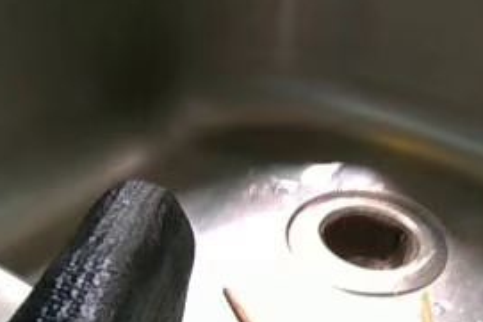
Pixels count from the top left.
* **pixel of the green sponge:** No green sponge visible.
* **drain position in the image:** [368, 239]
